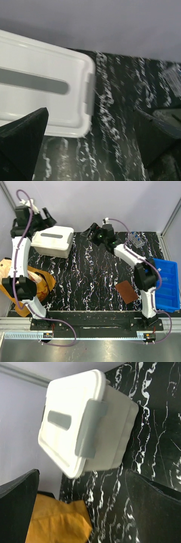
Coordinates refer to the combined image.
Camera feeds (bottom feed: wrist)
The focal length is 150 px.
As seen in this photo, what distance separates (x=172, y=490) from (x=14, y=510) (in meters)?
0.10

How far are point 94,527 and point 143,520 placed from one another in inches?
15.75

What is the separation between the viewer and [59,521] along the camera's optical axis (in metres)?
0.43

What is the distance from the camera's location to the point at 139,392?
0.37m

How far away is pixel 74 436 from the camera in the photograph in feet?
0.97

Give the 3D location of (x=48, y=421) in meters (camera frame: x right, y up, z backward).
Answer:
(-0.124, 0.091, -0.434)

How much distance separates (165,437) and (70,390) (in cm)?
22.8

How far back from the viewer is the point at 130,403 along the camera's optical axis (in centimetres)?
33.4

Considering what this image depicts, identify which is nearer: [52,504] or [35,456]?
[52,504]

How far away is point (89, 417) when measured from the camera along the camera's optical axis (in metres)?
0.26

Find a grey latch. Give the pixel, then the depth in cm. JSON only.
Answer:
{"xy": [90, 428], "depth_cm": 26.7}

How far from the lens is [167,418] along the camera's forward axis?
0.30 m

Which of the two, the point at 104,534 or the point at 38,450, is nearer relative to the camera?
the point at 104,534

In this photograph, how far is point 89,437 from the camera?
0.891 ft

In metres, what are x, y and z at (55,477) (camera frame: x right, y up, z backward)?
(-0.171, -0.122, -0.713)

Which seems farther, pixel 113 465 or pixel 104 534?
pixel 104 534

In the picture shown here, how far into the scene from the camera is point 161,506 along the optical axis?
8.1 cm

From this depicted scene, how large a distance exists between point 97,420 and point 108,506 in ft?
0.86
